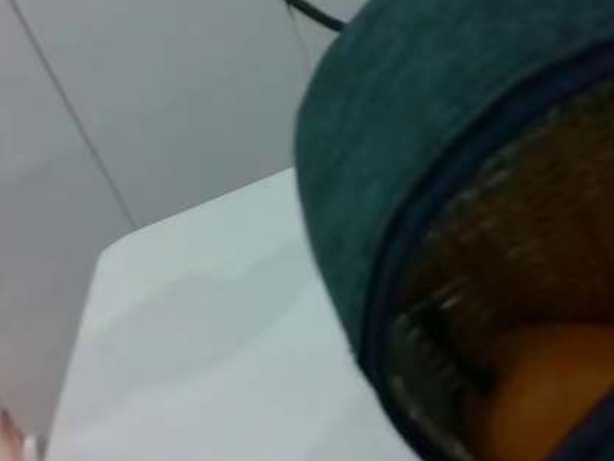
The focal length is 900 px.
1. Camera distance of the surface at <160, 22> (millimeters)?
The estimated depth of the surface at <160, 22> from the camera is 1284 millimeters.
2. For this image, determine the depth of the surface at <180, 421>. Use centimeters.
From the viewpoint of this photo, the surface at <180, 421> is 42.3 centimeters away.
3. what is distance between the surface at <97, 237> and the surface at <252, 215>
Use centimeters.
Between the surface at <97, 237> and the surface at <252, 215>, the distance is 90.5 centimeters.
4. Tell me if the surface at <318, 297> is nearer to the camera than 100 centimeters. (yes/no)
Yes.
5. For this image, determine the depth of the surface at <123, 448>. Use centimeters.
The surface at <123, 448> sits 42.0 centimeters from the camera.
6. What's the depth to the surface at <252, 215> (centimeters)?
Seen from the camera, the surface at <252, 215> lies at a depth of 59.9 centimeters.
